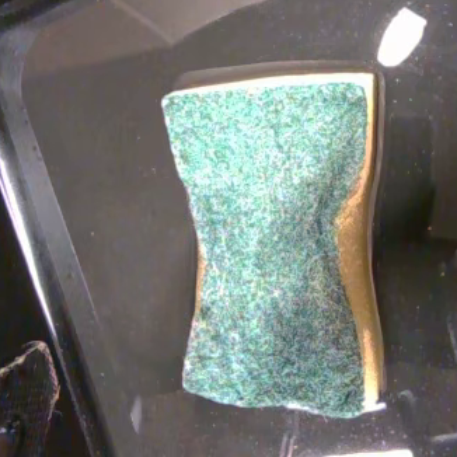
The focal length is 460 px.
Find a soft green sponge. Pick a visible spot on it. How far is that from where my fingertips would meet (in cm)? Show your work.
Where the fingertips would meet: at (268, 369), depth ≈ 9.5 cm
Soft green sponge: at (274, 240), depth ≈ 12.0 cm
Forward = object depth − fingertip depth = 12.0 − 9.5 = 2.5 cm
Right of the fingertips ≈ 0.1 cm
Down from the fingertips ≈ -2.5 cm
Straight-line distance = √(forward² + right² + down²) = √(2.5² + 0.1² + (-2.5)²) = 3.5 cm
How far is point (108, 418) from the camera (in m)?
0.165
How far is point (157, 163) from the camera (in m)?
0.151
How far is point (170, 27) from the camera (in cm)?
14.5
